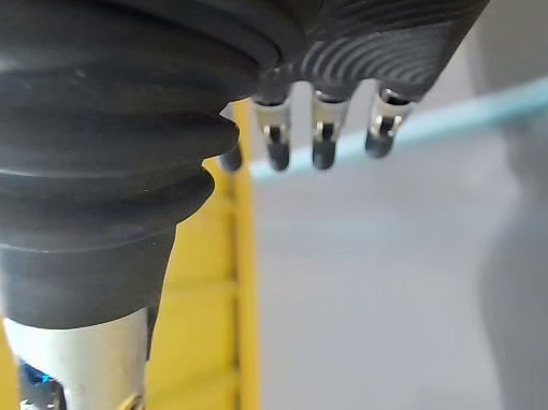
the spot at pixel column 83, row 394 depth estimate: 3.0 inches.
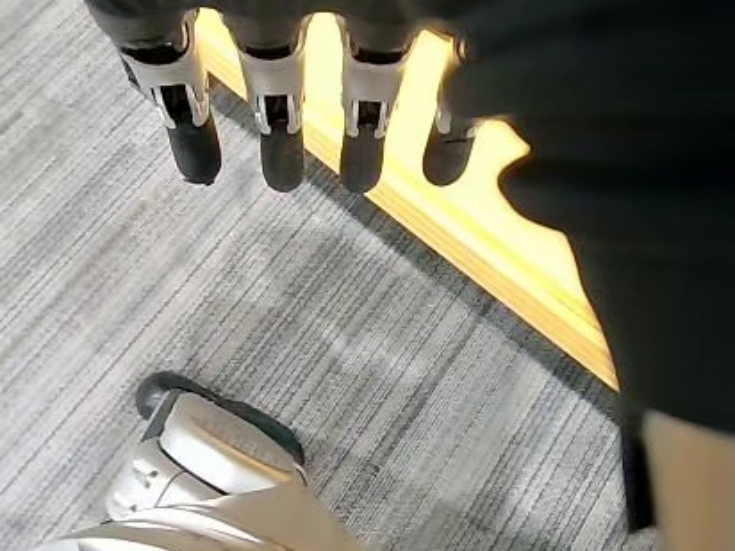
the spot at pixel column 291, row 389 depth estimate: 22.0 inches.
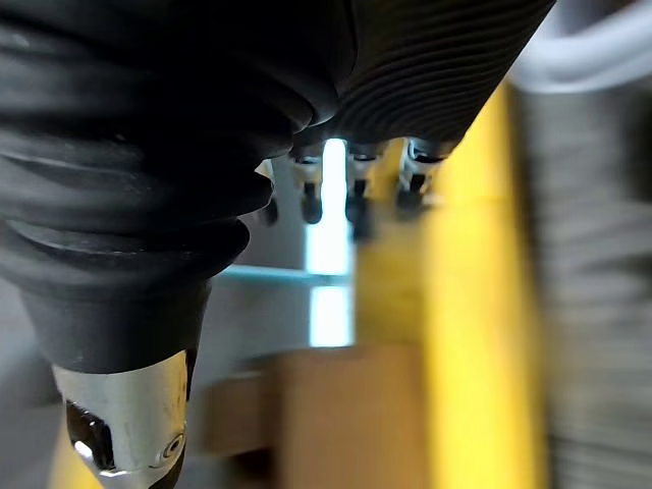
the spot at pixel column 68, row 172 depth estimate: 1.7 inches.
